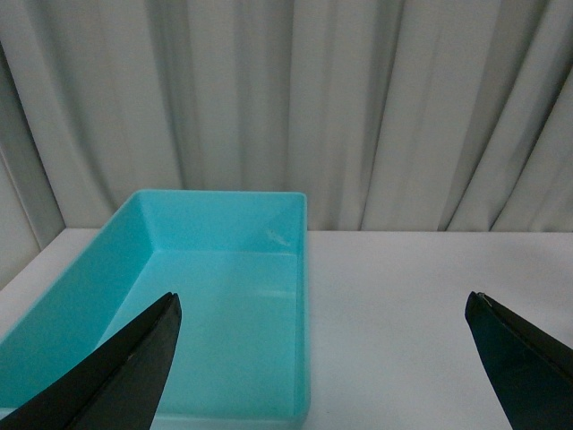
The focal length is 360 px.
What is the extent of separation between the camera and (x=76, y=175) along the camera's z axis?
1.776ft

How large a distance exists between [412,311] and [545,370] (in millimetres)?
404

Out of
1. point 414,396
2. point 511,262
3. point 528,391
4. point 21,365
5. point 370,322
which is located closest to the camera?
point 528,391

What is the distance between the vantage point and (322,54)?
1.455 feet

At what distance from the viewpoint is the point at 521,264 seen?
0.54 metres

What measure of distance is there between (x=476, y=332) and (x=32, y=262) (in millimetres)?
612

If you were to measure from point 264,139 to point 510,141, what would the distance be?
0.35 meters

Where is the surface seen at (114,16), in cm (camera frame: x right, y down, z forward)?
(-20.0, -23.6, 41.0)

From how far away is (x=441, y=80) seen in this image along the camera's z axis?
45.5 centimetres

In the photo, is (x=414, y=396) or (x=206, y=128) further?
(x=206, y=128)

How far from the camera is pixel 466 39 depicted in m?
0.43

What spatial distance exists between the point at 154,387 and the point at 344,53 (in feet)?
1.47

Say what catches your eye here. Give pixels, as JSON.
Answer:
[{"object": "turquoise rectangular plastic bin", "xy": [224, 206]}]

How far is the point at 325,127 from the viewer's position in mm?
502

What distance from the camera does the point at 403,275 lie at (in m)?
0.52

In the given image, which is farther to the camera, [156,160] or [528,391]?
[156,160]

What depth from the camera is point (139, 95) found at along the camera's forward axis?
460 mm

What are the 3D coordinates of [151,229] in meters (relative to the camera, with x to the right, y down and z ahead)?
(-0.200, 0.014, 0.530)
